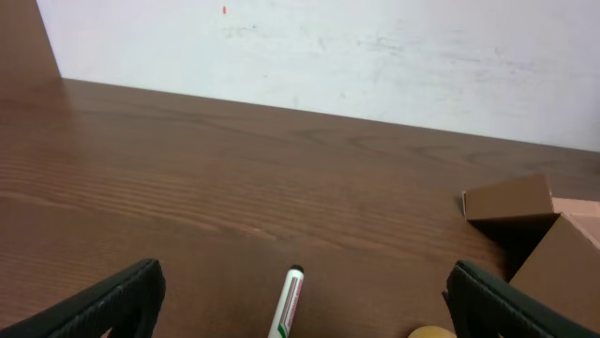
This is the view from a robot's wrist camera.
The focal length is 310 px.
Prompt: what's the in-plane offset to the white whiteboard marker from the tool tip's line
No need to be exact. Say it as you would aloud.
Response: Left: one centimetre; down: fourteen centimetres.

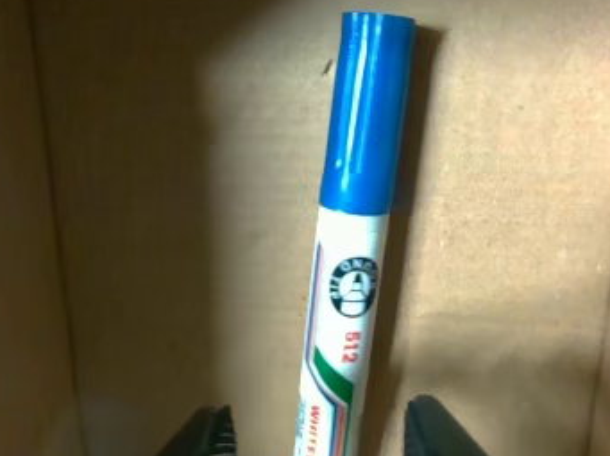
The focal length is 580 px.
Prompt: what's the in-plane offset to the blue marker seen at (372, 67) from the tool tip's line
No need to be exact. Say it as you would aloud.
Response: Right: one centimetre; up: five centimetres.

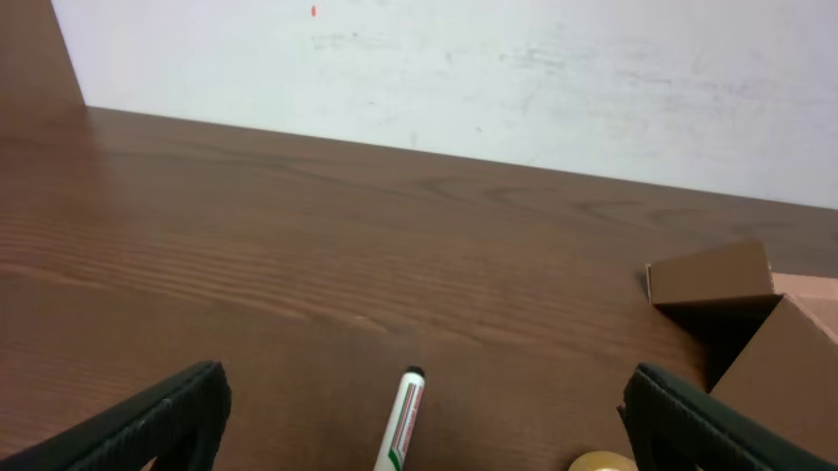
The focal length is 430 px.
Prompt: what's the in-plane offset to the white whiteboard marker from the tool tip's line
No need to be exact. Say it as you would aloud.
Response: Left: one centimetre; down: thirteen centimetres.

